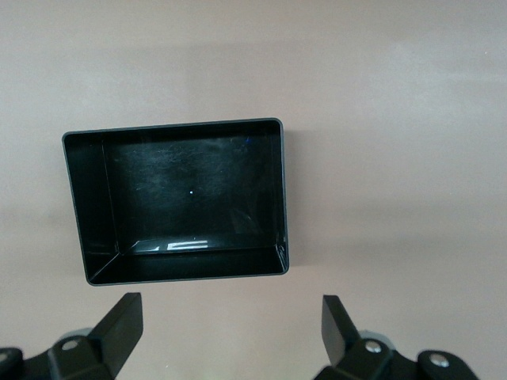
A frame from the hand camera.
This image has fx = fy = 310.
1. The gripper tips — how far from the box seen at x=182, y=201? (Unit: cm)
41.3
